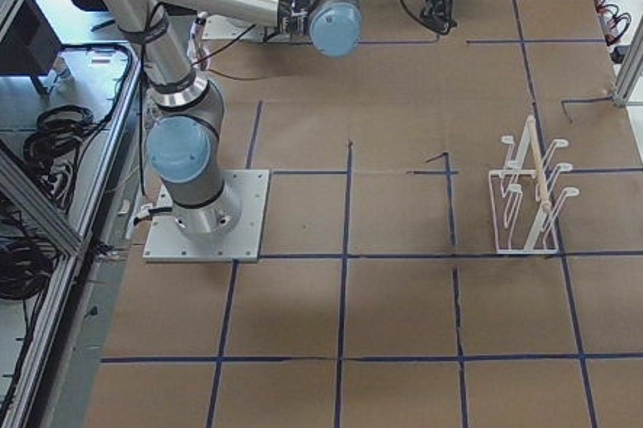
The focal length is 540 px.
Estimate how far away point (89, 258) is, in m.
2.047
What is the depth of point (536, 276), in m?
1.154
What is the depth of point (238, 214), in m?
1.202
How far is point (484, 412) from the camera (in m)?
1.006
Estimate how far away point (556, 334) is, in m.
1.083
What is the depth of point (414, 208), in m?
1.244
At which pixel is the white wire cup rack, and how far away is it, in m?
(524, 205), 1.247 m
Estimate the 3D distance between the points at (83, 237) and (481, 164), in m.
1.564
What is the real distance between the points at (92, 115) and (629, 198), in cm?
219.9
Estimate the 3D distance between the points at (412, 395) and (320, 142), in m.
0.693
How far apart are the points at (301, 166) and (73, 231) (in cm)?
115.1
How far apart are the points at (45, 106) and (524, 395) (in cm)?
241.2
